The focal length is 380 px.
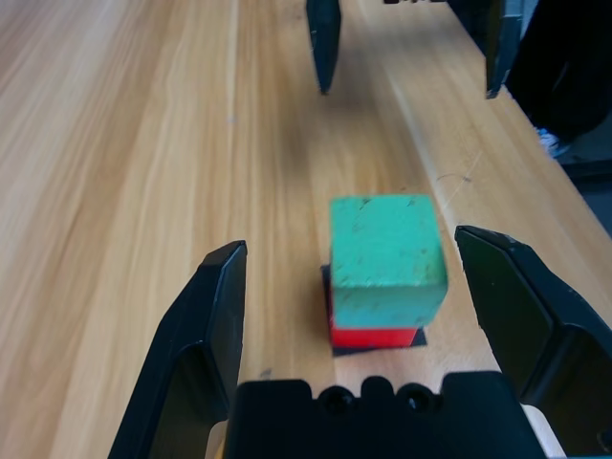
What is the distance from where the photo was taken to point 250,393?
0.206 ft

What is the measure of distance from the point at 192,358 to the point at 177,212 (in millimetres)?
199

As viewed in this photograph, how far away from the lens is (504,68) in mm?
165

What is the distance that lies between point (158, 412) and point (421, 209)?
119mm

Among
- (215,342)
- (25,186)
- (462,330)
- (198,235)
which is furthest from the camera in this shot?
(25,186)

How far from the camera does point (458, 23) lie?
0.39 metres

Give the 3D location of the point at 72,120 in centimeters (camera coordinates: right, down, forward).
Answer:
(-21.0, -10.1, 33.5)

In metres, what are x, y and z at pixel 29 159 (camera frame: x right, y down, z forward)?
(-0.228, -0.060, 0.307)

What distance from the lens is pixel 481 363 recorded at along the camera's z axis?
0.19m

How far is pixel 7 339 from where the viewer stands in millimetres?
213

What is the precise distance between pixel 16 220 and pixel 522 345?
1.041 ft

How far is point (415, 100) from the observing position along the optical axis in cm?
31.4

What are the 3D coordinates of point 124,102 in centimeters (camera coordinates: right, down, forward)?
(-16.7, -12.0, 34.5)

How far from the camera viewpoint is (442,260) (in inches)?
5.37

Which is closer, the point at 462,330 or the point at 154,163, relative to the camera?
the point at 462,330

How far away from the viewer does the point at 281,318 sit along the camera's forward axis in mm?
210

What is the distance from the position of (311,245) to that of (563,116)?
4.188 feet

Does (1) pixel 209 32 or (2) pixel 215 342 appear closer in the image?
(2) pixel 215 342

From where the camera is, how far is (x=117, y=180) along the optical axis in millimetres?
284

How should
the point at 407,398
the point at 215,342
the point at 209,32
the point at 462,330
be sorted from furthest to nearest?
the point at 209,32 > the point at 462,330 > the point at 215,342 > the point at 407,398

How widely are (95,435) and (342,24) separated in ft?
1.36

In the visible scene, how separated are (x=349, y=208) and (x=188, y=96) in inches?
10.05

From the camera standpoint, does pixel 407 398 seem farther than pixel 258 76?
No
